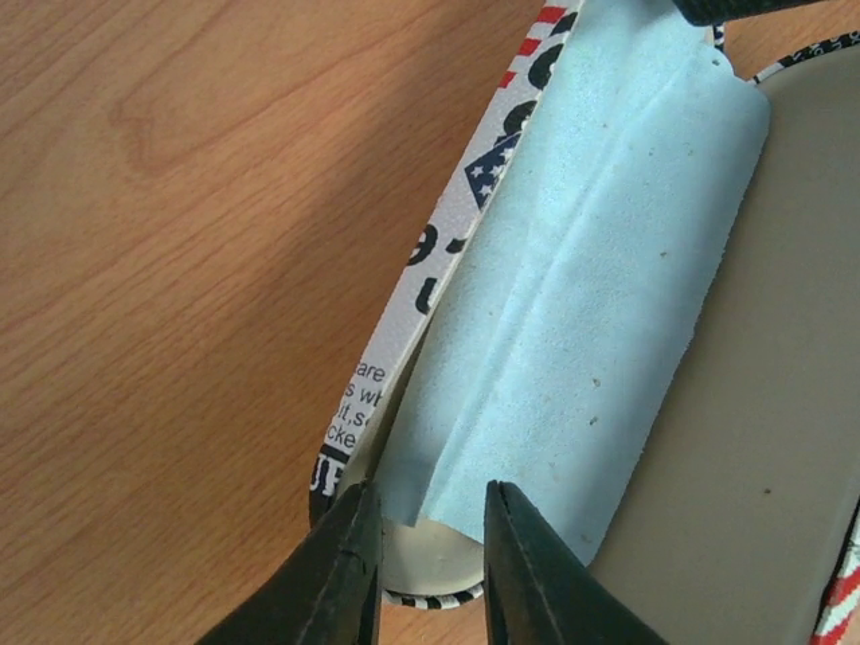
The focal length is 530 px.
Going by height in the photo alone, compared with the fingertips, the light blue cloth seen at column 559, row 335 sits higher.
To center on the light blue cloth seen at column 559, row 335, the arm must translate right.
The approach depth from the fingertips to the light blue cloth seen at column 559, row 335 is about 4 cm.
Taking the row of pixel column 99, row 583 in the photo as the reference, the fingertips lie above it.
